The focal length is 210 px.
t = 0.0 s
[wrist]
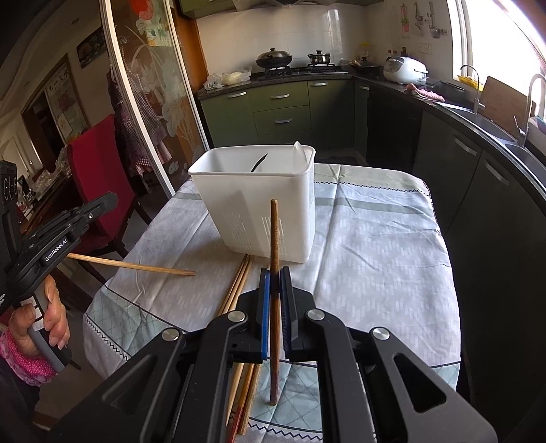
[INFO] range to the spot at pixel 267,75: 1.48 meters
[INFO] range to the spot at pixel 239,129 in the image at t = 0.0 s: 1.62 meters
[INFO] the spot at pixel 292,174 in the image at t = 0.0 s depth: 0.19 meters
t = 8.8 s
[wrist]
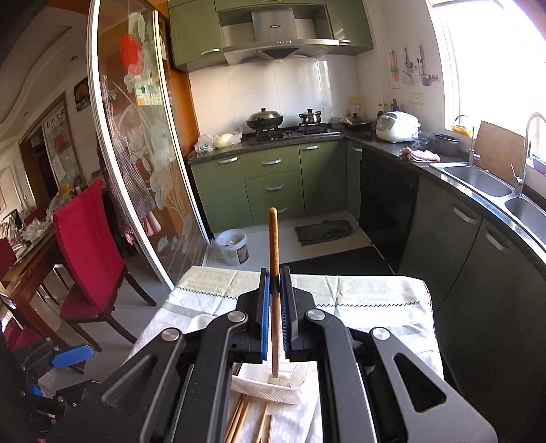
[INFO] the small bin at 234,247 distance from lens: 1.49 meters
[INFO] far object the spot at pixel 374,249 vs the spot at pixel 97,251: the spot at pixel 374,249
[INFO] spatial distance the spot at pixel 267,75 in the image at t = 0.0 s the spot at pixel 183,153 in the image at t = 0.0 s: 1.04 meters
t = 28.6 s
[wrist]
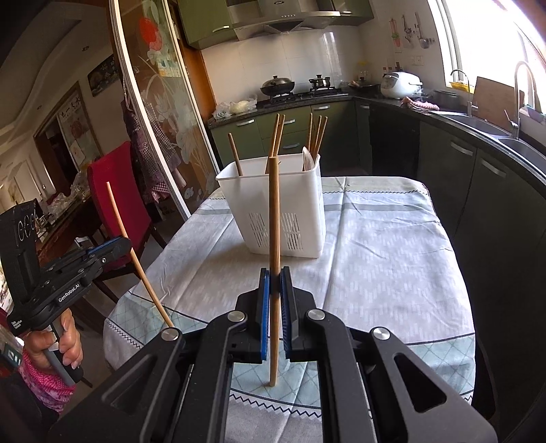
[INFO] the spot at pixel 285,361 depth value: 0.21 meters
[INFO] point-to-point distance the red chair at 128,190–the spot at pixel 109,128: 1.87 meters
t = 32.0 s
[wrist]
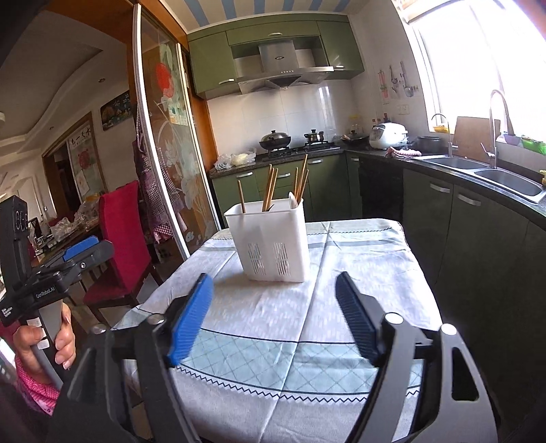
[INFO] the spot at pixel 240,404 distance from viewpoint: 0.19 meters
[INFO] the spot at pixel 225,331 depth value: 0.32 meters
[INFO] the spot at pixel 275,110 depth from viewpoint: 2.09 meters
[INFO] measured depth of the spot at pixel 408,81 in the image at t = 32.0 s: 1.15 meters
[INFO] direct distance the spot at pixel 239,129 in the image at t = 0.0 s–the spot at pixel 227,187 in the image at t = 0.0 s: 1.61 meters
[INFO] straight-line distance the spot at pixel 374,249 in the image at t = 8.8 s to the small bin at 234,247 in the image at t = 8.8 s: 1.06 meters
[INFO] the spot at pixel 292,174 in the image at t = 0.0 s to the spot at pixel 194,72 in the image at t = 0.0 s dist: 1.86 meters
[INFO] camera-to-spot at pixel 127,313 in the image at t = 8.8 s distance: 1.22 meters
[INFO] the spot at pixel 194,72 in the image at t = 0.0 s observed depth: 1.36 meters
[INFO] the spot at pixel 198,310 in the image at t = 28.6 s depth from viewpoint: 0.30 meters
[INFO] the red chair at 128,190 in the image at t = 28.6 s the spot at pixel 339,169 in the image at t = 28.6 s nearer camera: the red chair at 128,190 in the image at t = 28.6 s
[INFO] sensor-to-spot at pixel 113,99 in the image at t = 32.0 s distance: 1.81 meters
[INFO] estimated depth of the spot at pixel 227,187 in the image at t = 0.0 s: 0.22 meters
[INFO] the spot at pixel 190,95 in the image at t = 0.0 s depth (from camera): 1.27 meters
